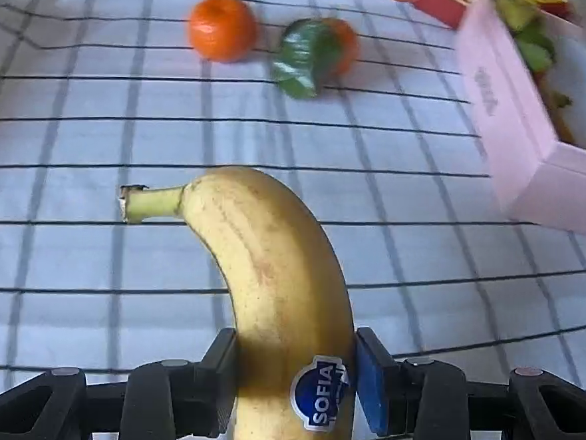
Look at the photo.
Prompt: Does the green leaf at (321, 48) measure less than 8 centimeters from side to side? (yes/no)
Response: Yes

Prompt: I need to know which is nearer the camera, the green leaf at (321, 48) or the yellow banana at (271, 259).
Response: The yellow banana

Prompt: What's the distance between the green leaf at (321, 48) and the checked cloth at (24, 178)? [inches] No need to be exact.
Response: 8 inches

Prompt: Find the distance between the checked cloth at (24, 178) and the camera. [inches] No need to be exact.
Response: 10 inches

